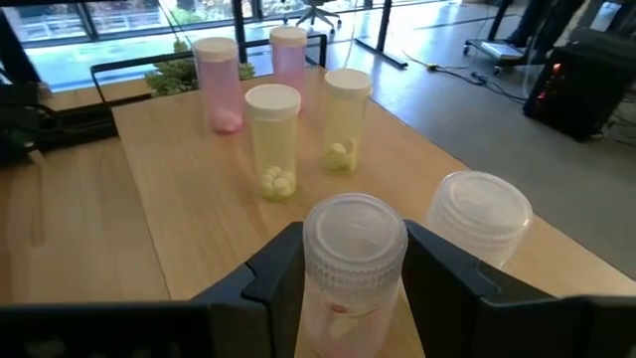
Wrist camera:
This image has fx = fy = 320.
### Which side of the pink bottle @ (215, 49) would I tap, left or right as seen in the image, to move it farther from the cap @ (354, 229)?
Right

### If you average the pixel positions of the pink bottle @ (215, 49) and the cap @ (354, 229), is the result to the left or right of the pink bottle @ (215, 49)?
Right

### Judging sizes from this photo as if everything were the same distance away, would you underestimate or overestimate the size of the cap @ (354, 229) relative to the pink bottle @ (215, 49)?
Overestimate

### Treating the picture as a map oriented with south at the top, which is further south: the pink bottle @ (215, 49) or the cap @ (354, 229)?
The pink bottle

### In pixel coordinates where y counts downward from the top row, which of the cap @ (354, 229) or the pink bottle @ (215, 49) has the smaller y value?
The pink bottle

